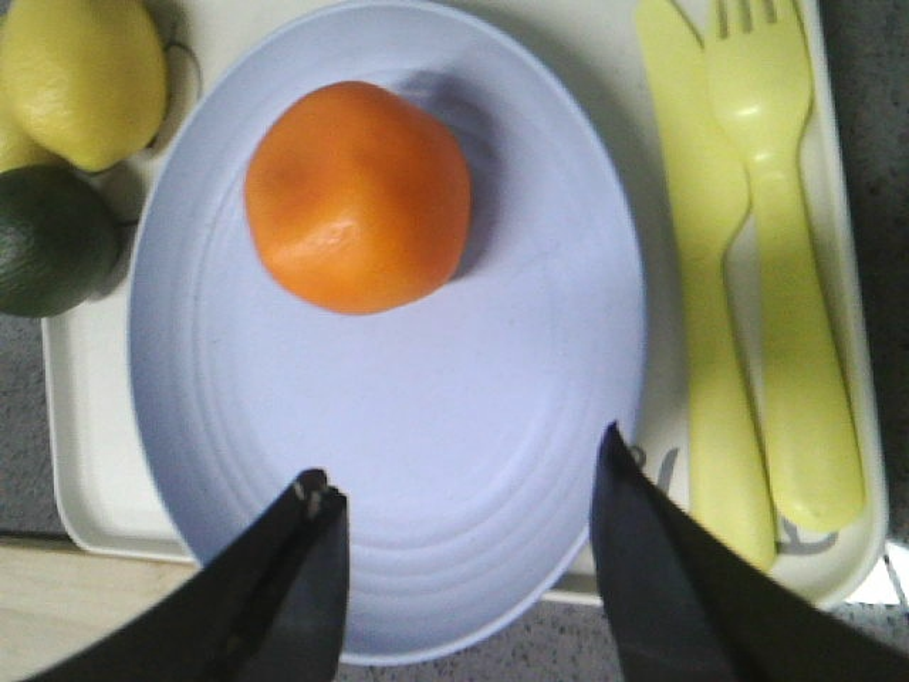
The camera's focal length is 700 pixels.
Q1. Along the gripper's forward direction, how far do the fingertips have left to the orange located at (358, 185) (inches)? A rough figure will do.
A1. I'd say 4 inches.

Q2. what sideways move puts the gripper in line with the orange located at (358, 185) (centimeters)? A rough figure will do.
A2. 3 centimeters to the left.

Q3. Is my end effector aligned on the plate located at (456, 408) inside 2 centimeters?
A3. no

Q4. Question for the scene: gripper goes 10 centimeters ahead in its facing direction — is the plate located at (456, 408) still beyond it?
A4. yes

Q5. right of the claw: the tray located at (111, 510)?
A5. no

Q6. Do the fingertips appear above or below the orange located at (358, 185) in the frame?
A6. In the frame, the fingertips are below the orange located at (358, 185).

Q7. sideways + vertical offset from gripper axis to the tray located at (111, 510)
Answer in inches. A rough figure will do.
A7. The gripper should go 7 inches to the left and 6 inches down.

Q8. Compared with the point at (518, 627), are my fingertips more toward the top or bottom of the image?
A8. The fingertips are closer to the top edge than the point at (518, 627).

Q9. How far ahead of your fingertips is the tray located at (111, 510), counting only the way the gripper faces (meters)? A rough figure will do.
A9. I'd say 0.20 meters.

